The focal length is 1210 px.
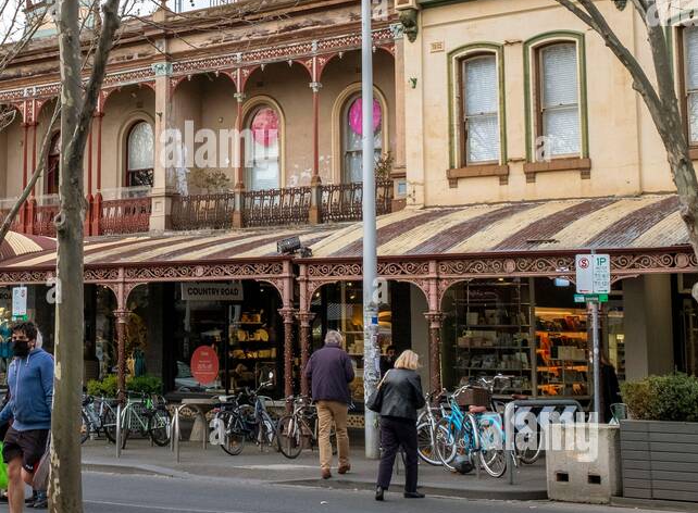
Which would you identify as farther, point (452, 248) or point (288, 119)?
point (288, 119)

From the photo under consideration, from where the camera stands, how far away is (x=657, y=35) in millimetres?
14160

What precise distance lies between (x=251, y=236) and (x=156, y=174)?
3.60 metres

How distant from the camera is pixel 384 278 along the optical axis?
60.3 ft

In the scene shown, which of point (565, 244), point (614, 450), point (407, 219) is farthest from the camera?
point (407, 219)

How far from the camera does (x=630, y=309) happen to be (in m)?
20.1

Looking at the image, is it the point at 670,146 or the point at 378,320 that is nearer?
the point at 670,146

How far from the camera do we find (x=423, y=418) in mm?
17665

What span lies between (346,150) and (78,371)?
16.0 meters

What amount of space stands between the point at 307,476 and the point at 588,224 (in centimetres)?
567

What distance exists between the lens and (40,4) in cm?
1840

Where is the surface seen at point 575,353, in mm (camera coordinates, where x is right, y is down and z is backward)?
(3715, 1595, -20690)

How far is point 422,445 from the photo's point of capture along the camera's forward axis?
59.5 ft

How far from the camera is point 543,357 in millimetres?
20859

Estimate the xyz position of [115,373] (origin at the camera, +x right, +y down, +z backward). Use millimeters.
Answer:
(-4822, 2427, -24919)

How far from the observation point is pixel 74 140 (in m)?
8.67

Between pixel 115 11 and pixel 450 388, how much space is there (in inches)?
547

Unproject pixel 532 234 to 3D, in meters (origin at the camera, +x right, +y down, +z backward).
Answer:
(2.65, -0.33, -18.11)

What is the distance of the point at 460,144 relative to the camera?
850 inches

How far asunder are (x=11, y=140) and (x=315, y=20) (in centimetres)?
946

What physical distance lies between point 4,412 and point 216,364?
14474 mm

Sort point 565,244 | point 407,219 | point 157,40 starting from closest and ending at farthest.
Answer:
point 565,244 → point 407,219 → point 157,40

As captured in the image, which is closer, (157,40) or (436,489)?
(436,489)
